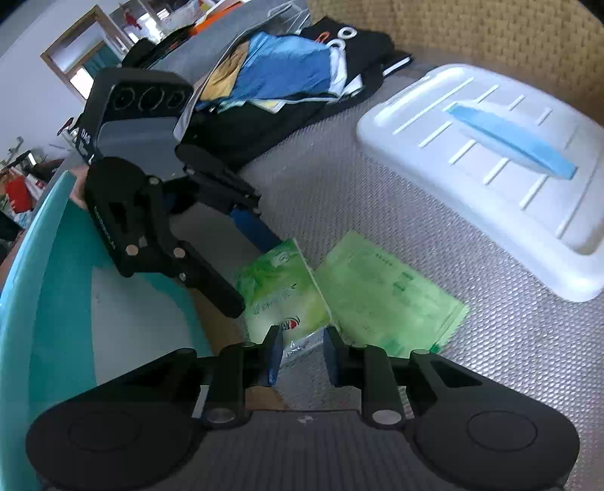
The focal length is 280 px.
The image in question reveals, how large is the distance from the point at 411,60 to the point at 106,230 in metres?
0.427

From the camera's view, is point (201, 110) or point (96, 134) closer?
point (96, 134)

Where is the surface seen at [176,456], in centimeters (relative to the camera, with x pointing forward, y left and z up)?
(4.1, 2.4, -3.6)

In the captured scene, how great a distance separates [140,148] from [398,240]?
20.2cm

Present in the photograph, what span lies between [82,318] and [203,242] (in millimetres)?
195

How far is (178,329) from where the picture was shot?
0.183m

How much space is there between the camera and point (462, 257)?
16.3cm

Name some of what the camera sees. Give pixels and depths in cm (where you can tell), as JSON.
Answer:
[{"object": "blue handle", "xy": [513, 139], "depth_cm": 16.8}, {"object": "green tissue packet", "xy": [283, 291], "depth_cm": 18.0}, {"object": "teal basin", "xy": [57, 302]}]

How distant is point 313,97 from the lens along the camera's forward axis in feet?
0.949

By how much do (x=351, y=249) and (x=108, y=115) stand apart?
0.198 m

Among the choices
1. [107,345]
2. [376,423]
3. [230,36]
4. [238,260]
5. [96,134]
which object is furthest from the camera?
[230,36]

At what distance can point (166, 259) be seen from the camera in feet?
0.468

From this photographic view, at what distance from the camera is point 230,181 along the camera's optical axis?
8.86 inches

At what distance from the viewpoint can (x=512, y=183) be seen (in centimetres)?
15.5

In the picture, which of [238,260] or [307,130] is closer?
[238,260]

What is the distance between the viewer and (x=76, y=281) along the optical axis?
107mm

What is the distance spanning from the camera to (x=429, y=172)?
18.8 cm

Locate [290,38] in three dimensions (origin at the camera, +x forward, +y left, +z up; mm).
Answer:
(307, 17, 333)
